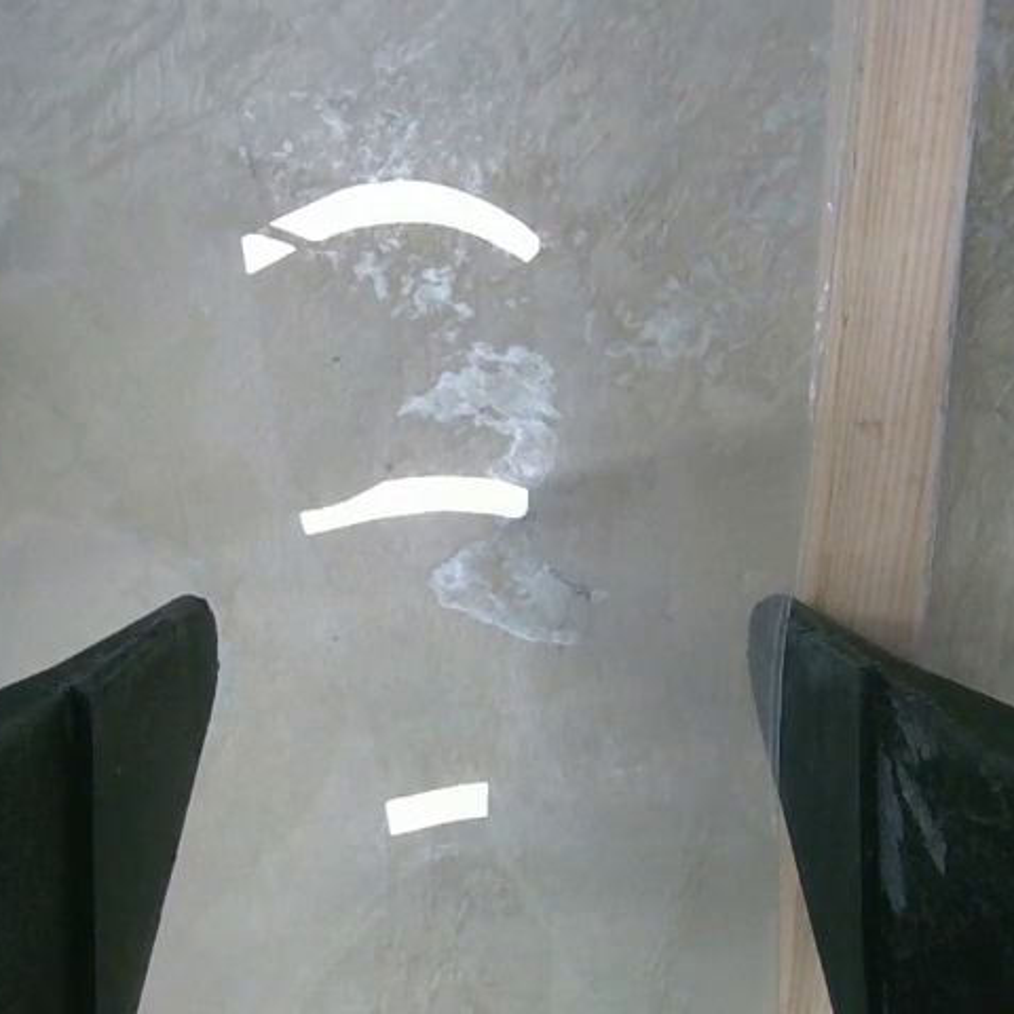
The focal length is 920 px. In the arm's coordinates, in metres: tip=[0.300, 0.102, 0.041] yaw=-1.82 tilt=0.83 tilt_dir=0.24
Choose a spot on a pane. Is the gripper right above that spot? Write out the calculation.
Pane: at (98, 385)
Where the gripper would land: (562, 571)
Gap right in the image: about -0.120 m
Gap up in the image: about 0.034 m
Image right, in the arm's axes = (cos(yaw), sin(yaw)) = (cos(-1.82), sin(-1.82)) = (-0.247, -0.969)
Image up, in the arm's axes = (-sin(yaw), cos(yaw)) = (0.969, -0.247)
Move = gap right * image right + gap up * image up = -0.120 * (-0.247, -0.969) + 0.034 * (0.969, -0.247) = (0.063, 0.108) m
Target = tip + move = (0.300, 0.102) + (0.063, 0.108) = (0.363, 0.210) m
Length of the move = sqrt(0.063^2 + 0.108^2) = 0.125 m
Lined up (within 0.02 m)? 0.125 >= 0.02, so no
